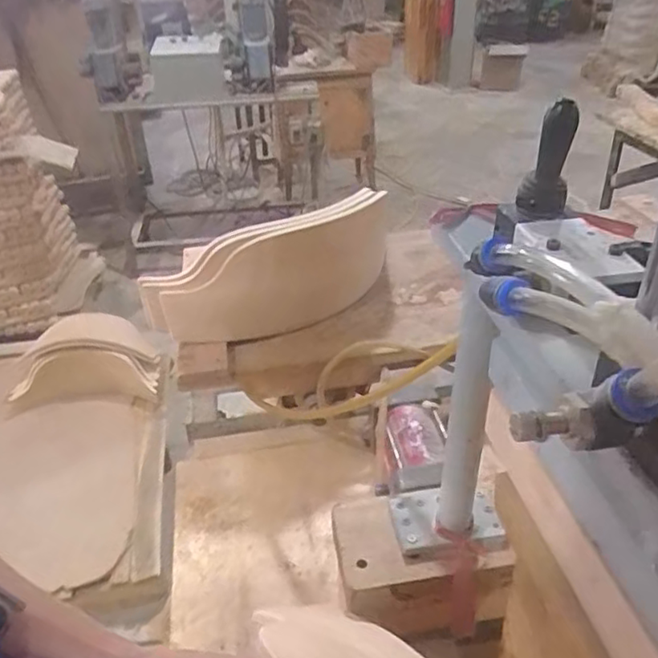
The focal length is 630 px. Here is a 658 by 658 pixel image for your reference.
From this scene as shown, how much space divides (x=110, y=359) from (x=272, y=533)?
1.559m

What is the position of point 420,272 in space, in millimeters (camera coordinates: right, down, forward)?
(173, -108, 1207)

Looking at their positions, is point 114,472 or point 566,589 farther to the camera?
point 114,472

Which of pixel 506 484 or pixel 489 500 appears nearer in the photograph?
pixel 506 484

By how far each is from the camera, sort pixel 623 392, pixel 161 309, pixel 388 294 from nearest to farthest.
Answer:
pixel 623 392
pixel 161 309
pixel 388 294

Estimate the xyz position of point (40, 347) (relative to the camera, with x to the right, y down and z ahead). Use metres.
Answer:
(-1.035, 0.068, 2.279)

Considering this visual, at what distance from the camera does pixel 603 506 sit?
30.5 centimetres

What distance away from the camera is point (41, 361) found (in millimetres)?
2263

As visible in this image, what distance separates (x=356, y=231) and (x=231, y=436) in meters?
0.369

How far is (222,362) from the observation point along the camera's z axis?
0.920m

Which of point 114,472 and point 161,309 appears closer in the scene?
point 161,309

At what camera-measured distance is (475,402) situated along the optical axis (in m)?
0.489

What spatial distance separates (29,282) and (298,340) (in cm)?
201.5

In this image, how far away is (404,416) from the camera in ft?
2.793

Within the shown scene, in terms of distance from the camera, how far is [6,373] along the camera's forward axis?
2.408m

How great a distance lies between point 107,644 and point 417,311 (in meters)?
0.747

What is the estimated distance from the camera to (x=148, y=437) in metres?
2.120

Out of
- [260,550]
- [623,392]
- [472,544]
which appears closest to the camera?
[623,392]

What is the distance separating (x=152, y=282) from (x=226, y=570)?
1.370ft

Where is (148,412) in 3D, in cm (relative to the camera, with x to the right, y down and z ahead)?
(-60.8, 28.0, 214.4)

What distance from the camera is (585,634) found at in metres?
0.324

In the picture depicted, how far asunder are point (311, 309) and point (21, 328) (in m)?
2.067

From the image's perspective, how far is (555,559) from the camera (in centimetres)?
35.2
